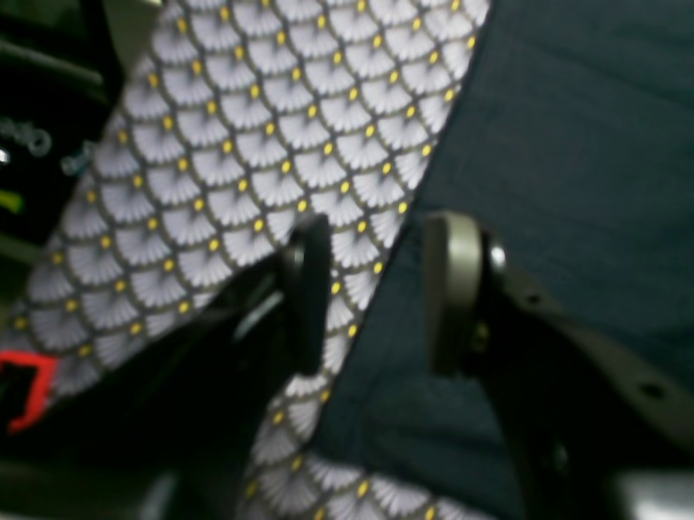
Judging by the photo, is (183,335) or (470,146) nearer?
(183,335)

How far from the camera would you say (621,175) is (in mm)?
227

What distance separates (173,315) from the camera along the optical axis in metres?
0.23

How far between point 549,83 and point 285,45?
0.560 ft

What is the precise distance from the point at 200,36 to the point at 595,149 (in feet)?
0.85

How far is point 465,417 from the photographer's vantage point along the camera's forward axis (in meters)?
0.21

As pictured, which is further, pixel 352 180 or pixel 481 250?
pixel 352 180

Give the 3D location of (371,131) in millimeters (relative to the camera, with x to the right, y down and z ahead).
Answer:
(16, -80, 245)

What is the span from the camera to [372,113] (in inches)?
9.71

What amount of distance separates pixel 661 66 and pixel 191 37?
30.3 cm

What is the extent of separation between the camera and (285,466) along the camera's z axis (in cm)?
21.6

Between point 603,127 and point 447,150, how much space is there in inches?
3.92

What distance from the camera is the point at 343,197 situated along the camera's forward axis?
239mm

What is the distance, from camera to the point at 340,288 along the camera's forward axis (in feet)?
0.76

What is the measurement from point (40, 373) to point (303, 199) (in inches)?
6.81

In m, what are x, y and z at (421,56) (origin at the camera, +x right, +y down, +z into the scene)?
(0.049, -0.131, 0.250)

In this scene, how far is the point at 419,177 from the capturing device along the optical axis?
0.24 metres

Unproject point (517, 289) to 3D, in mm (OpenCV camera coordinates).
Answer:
(37, 6, 83)

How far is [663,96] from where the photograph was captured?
0.762ft

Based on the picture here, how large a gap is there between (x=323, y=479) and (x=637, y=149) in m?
0.27
